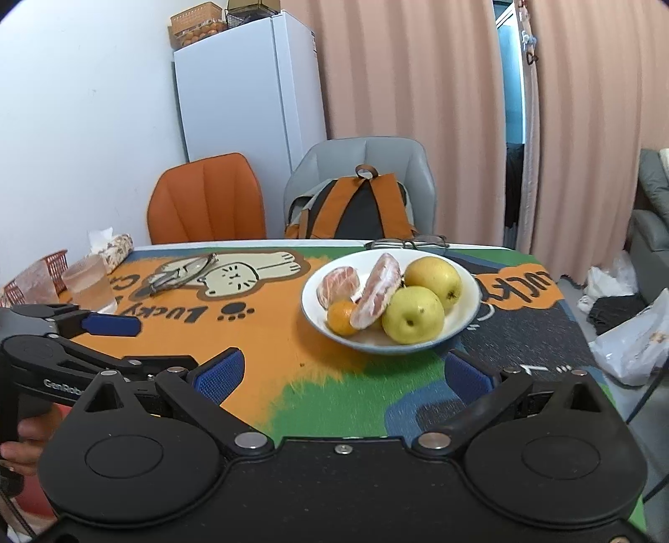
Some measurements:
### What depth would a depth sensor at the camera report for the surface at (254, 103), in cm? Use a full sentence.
Along the camera's viewing axis, the surface at (254, 103) is 102.0 centimetres out.

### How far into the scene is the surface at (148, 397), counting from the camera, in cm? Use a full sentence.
The surface at (148, 397) has a depth from the camera of 7.3 centimetres.

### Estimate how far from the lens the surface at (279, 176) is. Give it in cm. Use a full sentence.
The camera's distance to the surface at (279, 176) comes out to 114.4 centimetres.

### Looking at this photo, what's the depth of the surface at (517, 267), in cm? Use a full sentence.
From where the picture was taken, the surface at (517, 267) is about 43.6 centimetres away.

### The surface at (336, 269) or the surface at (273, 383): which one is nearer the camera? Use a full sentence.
Looking at the surface at (336, 269) and the surface at (273, 383), what sits nearer the lens is the surface at (273, 383).

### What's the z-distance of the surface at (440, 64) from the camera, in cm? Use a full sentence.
From the viewpoint of this photo, the surface at (440, 64) is 117.9 centimetres away.

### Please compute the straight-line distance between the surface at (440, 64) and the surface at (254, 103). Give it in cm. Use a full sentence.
The Euclidean distance from the surface at (440, 64) to the surface at (254, 103) measures 88.6 centimetres.

